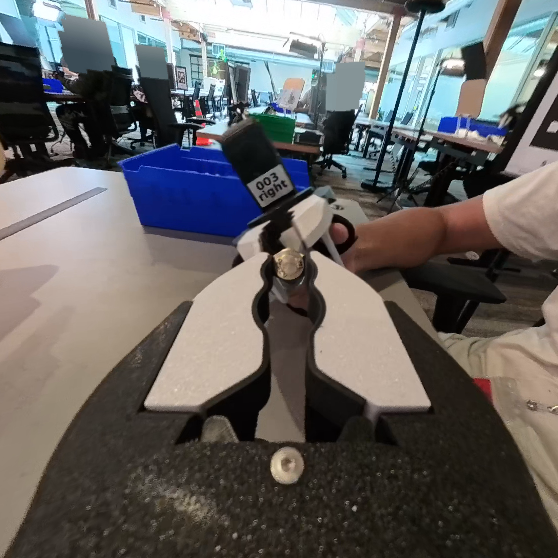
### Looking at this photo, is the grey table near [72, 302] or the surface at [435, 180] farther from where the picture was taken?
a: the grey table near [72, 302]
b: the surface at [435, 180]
b

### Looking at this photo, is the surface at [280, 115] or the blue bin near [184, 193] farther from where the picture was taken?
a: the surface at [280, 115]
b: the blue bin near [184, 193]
a

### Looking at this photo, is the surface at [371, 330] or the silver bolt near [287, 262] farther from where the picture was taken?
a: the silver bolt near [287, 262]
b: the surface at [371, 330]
a

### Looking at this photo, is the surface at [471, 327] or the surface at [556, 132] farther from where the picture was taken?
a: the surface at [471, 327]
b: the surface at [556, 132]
a

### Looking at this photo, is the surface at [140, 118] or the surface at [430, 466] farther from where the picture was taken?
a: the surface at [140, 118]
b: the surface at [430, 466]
a

